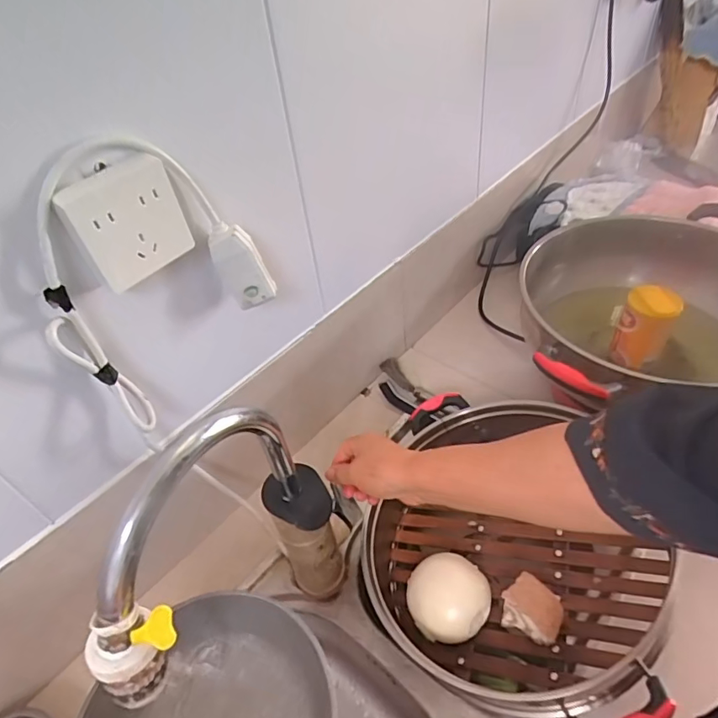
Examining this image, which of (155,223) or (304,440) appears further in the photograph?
(304,440)

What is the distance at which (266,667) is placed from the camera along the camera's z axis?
0.48 m

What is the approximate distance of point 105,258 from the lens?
1.336 feet

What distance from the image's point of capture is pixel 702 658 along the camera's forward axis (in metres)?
0.52

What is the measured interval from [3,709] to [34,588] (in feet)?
0.46

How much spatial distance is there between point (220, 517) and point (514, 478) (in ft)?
1.68

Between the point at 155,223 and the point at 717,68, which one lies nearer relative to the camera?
the point at 155,223

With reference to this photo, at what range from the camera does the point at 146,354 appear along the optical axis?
51.0 cm

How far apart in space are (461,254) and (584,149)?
0.45 m

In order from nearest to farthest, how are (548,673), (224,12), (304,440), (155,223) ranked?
1. (155,223)
2. (224,12)
3. (548,673)
4. (304,440)

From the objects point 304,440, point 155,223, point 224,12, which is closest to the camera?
point 155,223

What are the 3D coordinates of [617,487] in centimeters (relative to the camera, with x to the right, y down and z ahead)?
(17.6, 8.7, 34.0)

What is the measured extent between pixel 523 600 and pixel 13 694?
55.5 centimetres

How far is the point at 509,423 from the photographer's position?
68.9 cm

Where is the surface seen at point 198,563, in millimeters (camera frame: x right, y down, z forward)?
(-215, 275, 670)

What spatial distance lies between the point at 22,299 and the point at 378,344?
54.1 cm

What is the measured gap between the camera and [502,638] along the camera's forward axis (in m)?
0.57

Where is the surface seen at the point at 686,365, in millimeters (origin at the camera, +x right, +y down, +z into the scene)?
(451, 9, 688)

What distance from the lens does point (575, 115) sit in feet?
3.56

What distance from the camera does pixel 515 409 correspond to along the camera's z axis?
26.62 inches

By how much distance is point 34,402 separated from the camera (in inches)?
17.47

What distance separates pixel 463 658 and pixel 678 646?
0.742 ft
